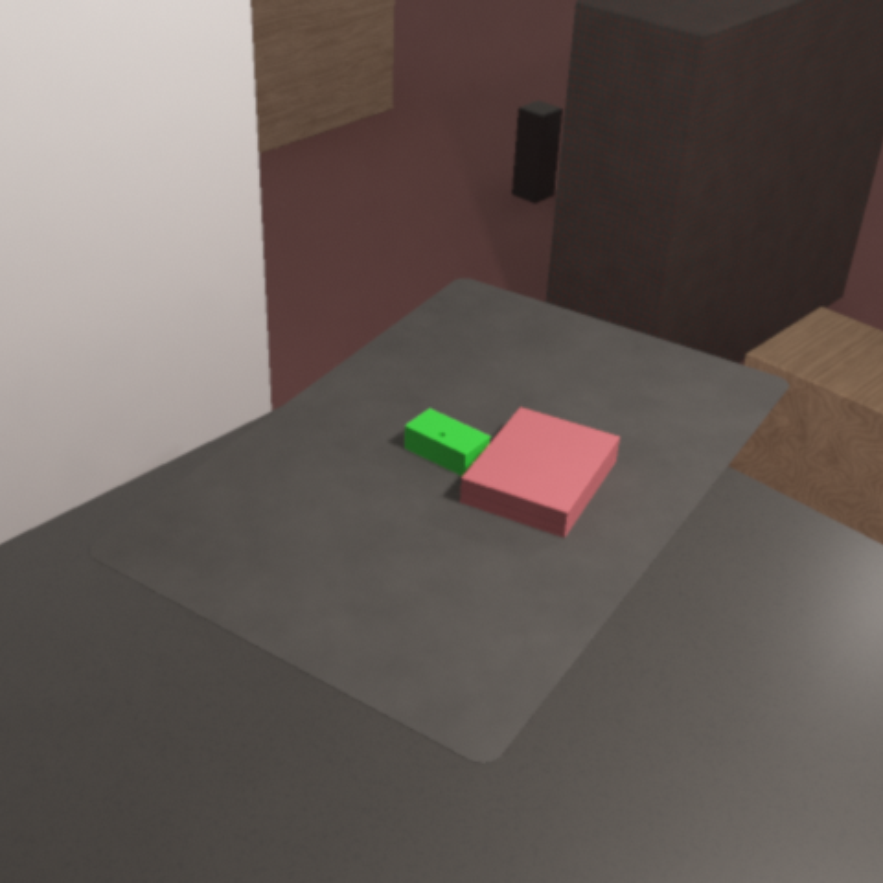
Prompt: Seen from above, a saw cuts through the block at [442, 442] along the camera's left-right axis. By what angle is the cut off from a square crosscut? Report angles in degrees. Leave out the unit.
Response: 54

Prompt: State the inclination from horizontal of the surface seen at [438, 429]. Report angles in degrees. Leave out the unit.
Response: 2

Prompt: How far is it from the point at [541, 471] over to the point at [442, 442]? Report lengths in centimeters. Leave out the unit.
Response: 9.7

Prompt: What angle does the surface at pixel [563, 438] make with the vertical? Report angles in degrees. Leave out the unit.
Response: 90

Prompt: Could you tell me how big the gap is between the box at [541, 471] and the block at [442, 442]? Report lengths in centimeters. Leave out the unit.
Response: 0.6

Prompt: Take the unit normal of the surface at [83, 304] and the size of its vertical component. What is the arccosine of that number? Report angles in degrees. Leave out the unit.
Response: 90

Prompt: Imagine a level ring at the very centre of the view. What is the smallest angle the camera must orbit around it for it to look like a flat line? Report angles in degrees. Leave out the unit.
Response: 35

